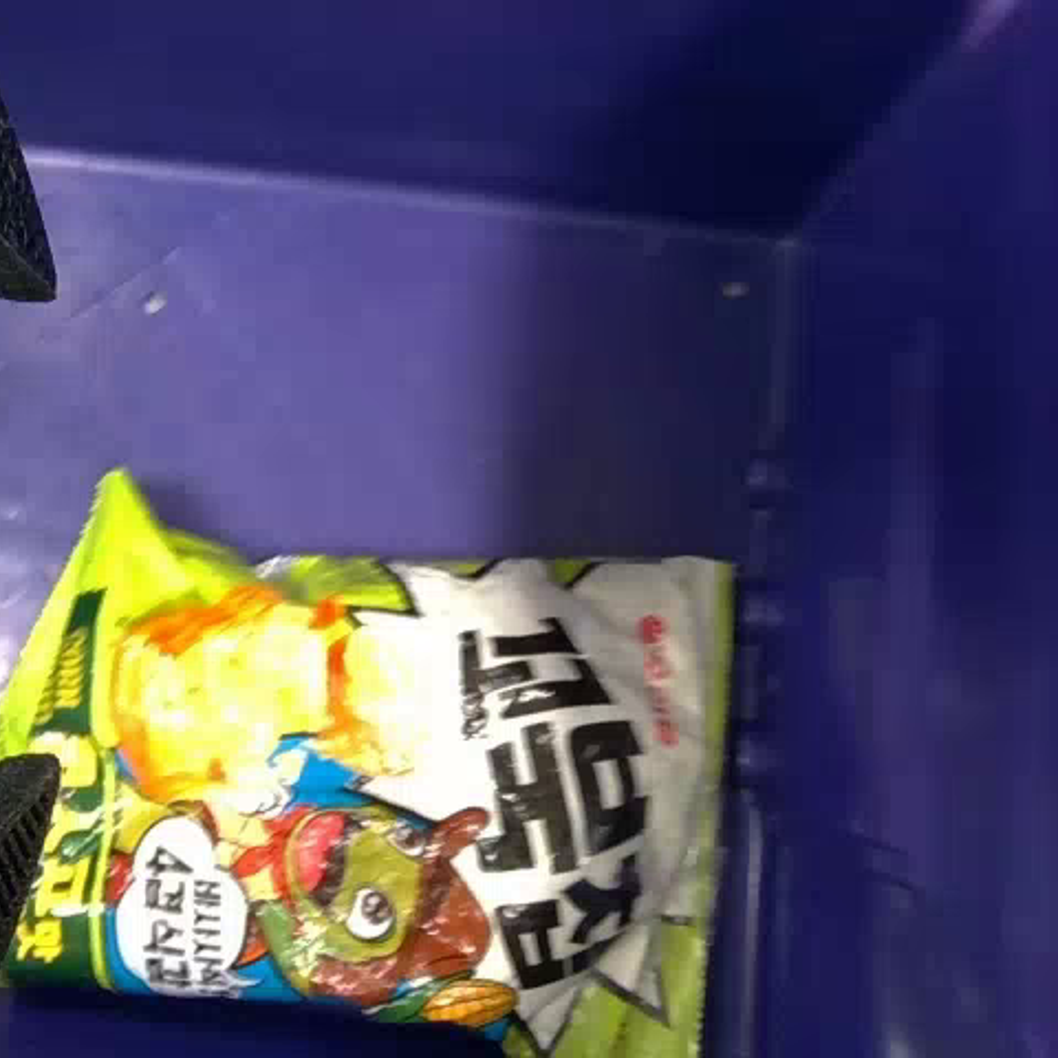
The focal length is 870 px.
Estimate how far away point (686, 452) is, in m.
0.329
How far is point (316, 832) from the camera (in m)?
0.252
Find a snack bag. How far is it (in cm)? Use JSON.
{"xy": [404, 792], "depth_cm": 25.3}
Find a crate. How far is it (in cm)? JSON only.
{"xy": [585, 276], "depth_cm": 34.3}
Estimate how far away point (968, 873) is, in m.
0.202
